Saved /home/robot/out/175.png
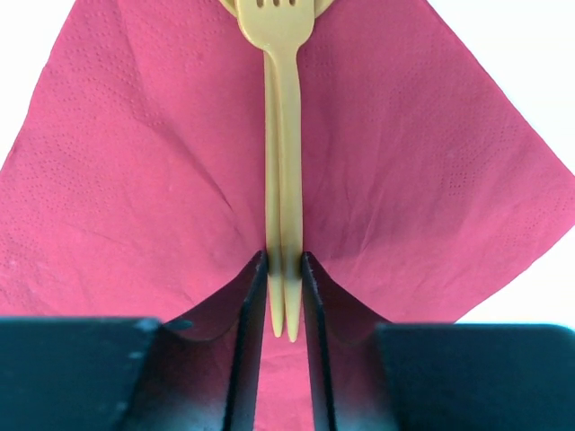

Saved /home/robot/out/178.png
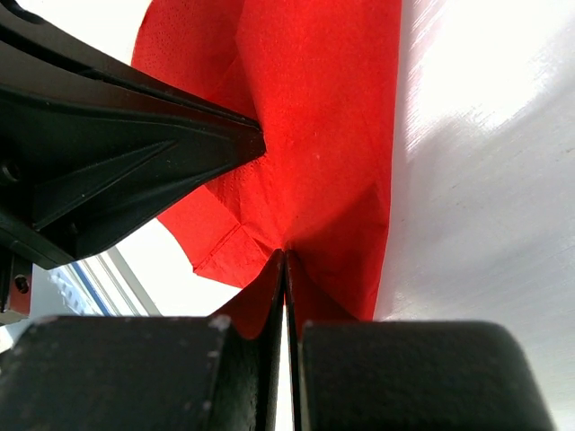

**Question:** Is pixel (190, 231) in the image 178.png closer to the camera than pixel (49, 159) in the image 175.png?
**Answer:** No

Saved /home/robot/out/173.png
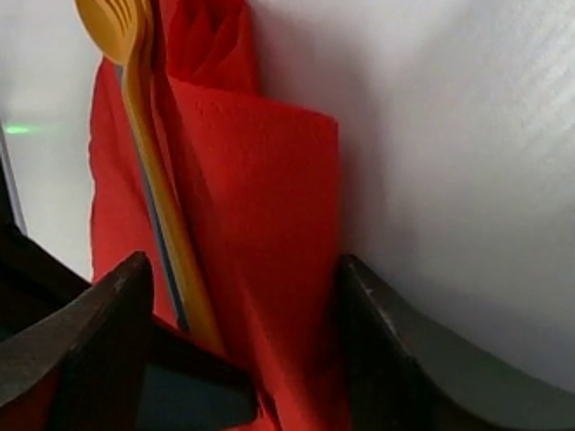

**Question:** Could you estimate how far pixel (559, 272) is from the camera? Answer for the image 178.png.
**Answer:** 9.7 centimetres

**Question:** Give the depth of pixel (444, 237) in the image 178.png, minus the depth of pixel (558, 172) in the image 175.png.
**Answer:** -2.7 centimetres

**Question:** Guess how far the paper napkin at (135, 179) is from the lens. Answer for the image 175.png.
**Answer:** 12.9 centimetres

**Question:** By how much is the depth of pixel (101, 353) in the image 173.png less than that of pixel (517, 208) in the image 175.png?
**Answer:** 4.9 centimetres

